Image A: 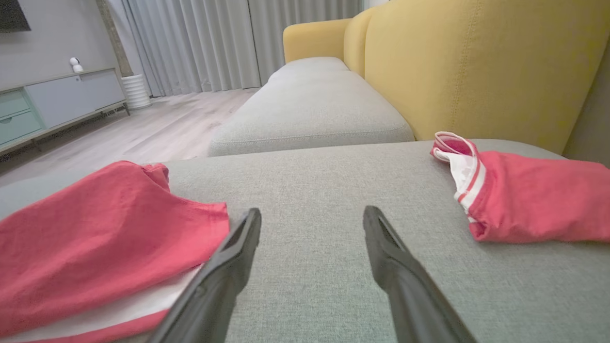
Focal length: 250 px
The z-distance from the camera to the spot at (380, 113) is 28.0 inches.
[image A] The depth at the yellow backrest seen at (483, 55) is 19.3 inches.
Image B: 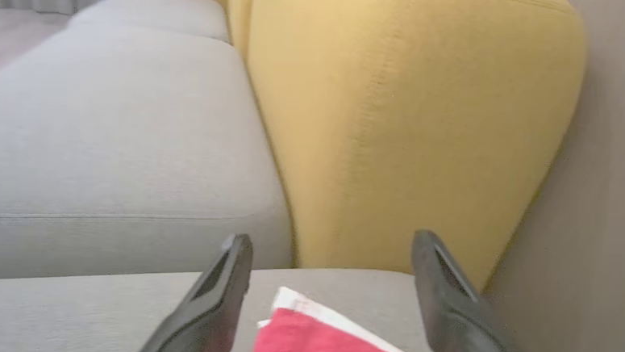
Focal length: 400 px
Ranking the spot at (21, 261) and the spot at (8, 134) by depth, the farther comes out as the spot at (8, 134).
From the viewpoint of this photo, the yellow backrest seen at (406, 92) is 17.0 inches away.
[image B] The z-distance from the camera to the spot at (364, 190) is 19.2 inches.
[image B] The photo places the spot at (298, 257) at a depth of 23.3 inches.
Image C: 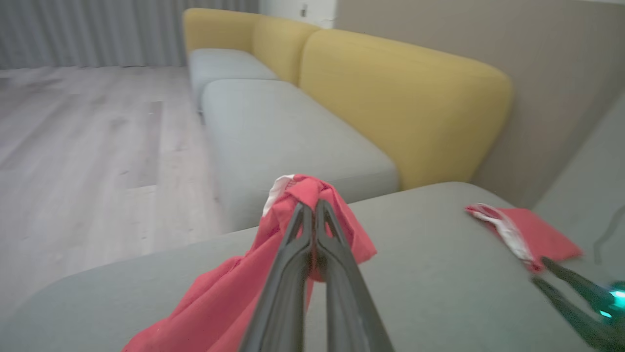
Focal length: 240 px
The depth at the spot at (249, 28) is 92.1 inches.
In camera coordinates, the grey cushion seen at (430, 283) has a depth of 15.7 inches.
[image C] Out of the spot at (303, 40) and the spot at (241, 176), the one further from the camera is the spot at (303, 40).
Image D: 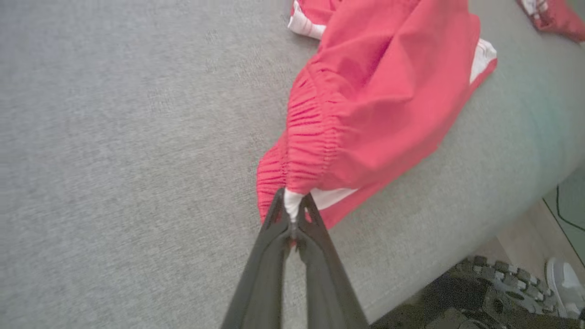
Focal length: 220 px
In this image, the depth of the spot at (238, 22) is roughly 7.0 inches.
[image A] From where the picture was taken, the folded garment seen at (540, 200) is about 8.9 inches away.
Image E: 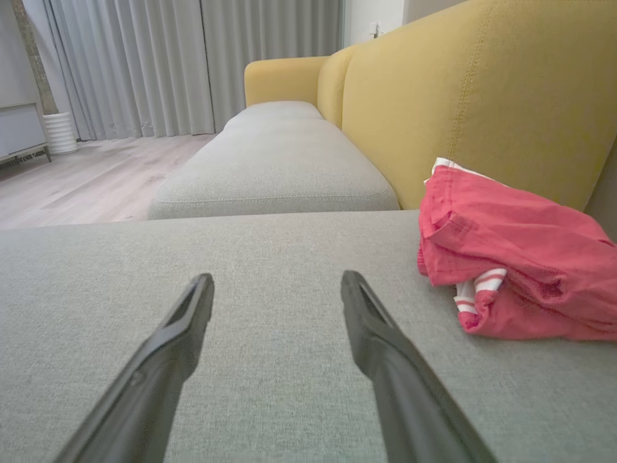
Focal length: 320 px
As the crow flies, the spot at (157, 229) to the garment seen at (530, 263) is 15.7 inches.
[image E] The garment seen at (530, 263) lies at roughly 9.1 inches from the camera.
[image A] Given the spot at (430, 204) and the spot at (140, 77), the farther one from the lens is the spot at (140, 77).
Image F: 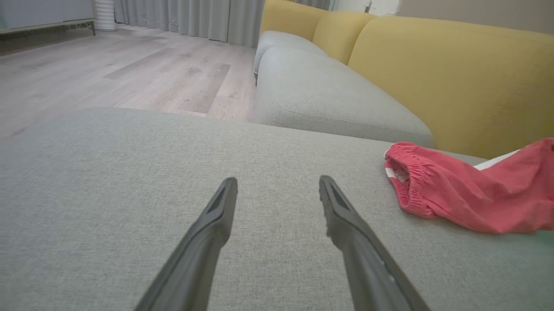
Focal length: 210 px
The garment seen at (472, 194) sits 9.5 inches from the camera.
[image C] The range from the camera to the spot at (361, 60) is 40.4 inches.
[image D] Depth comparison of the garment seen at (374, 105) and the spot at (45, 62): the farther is the spot at (45, 62).
